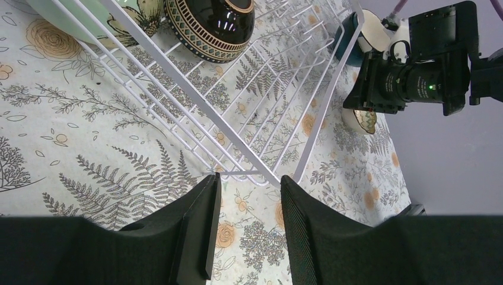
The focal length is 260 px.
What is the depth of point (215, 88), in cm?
33.6
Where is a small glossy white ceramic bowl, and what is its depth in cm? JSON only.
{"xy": [355, 117], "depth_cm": 50.2}
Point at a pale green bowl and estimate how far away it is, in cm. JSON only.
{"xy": [147, 19], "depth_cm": 23.5}
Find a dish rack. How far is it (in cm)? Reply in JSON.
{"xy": [304, 19], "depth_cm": 54.4}
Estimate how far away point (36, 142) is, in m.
0.201
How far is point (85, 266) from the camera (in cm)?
3.5
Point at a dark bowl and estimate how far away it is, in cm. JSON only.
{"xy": [212, 24], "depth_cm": 26.8}
